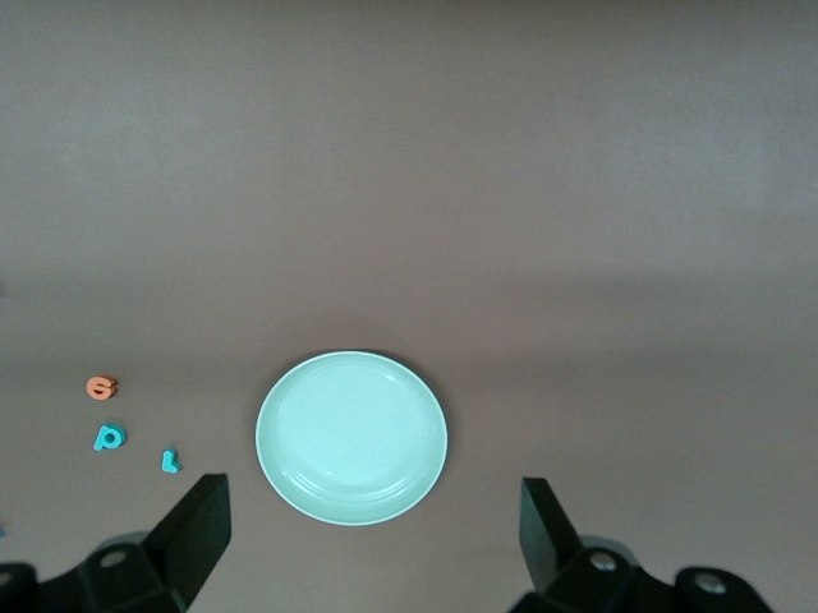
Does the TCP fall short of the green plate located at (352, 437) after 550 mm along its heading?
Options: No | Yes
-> No
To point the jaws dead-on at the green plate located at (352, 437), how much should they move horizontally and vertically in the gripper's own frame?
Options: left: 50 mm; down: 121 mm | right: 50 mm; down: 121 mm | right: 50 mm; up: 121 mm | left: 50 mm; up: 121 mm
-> left: 50 mm; down: 121 mm
